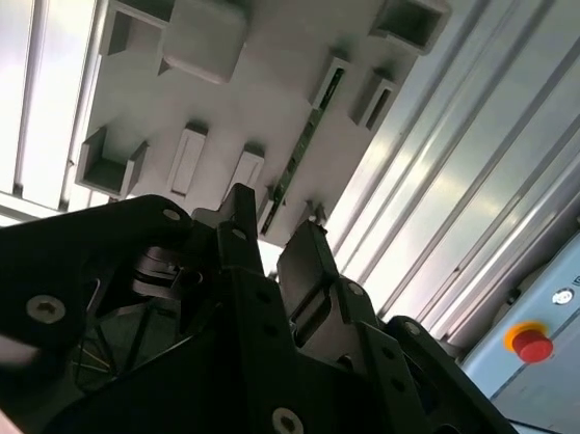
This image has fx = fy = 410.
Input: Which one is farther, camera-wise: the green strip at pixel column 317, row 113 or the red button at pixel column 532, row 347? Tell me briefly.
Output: The red button is deeper.
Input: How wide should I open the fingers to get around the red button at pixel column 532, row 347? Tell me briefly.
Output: It's about 0.03 m across.
